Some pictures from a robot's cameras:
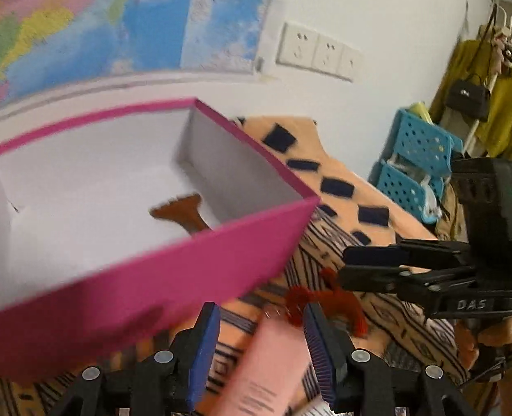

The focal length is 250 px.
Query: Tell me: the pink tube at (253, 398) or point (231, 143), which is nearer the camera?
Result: the pink tube at (253, 398)
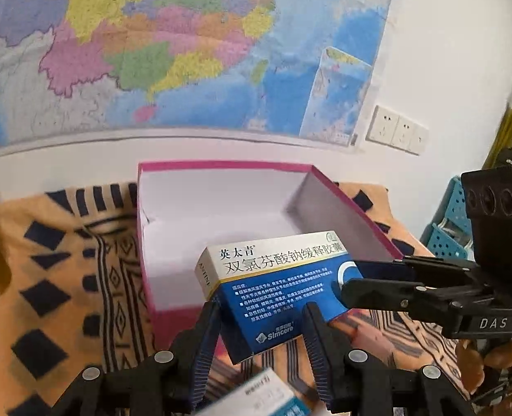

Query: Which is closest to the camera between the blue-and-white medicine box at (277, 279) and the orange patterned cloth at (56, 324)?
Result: the blue-and-white medicine box
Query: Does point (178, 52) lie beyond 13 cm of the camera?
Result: yes
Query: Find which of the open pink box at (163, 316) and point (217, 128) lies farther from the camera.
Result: point (217, 128)
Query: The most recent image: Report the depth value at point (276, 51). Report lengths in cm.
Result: 35.3 cm
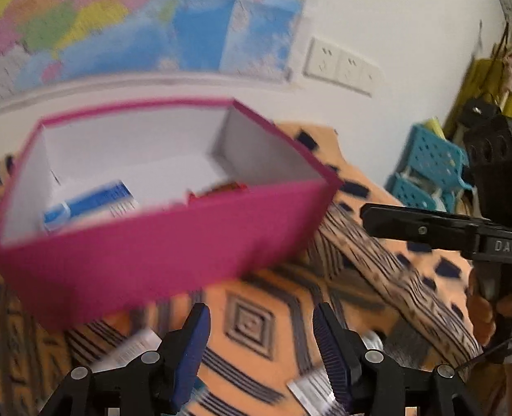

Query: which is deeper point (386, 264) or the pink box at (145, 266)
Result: point (386, 264)
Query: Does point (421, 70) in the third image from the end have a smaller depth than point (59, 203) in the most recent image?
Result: no
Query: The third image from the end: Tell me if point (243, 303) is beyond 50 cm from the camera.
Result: no
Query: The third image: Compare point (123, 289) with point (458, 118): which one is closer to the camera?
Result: point (123, 289)
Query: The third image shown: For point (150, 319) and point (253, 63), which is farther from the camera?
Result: point (253, 63)
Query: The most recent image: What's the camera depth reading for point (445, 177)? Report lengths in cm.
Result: 70.0 cm
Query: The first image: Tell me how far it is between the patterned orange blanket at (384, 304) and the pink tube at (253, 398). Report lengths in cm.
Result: 18.2 cm
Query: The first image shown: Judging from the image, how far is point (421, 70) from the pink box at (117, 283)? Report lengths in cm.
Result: 102.1 cm
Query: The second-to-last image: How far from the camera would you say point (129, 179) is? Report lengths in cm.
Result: 37.2 cm
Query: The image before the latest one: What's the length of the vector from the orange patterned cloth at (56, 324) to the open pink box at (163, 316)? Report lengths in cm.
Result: 17.7 cm
